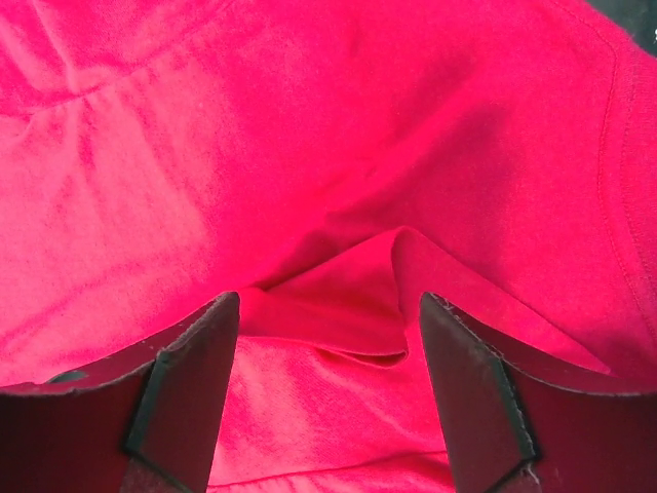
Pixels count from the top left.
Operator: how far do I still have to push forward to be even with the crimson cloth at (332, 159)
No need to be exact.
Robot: About 6 centimetres.
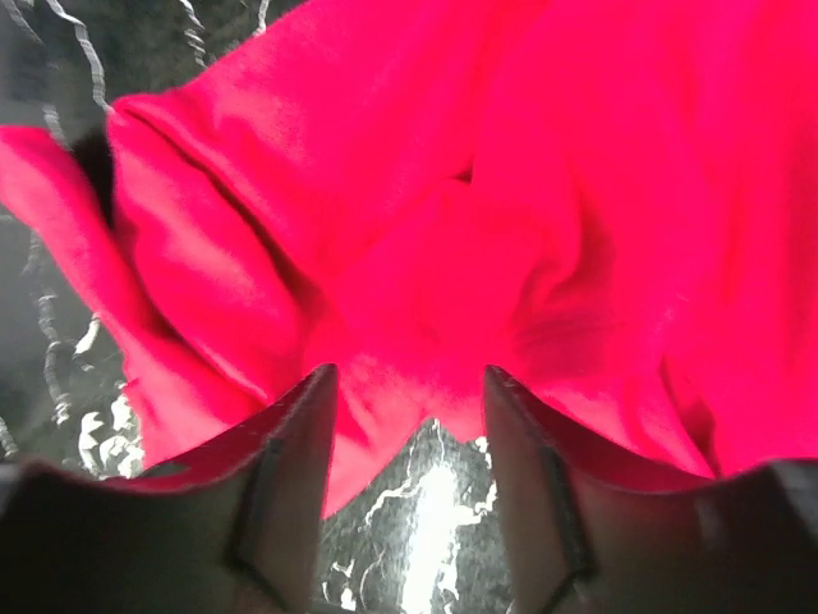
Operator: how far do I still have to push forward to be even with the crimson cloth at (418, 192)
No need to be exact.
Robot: About 5 centimetres.
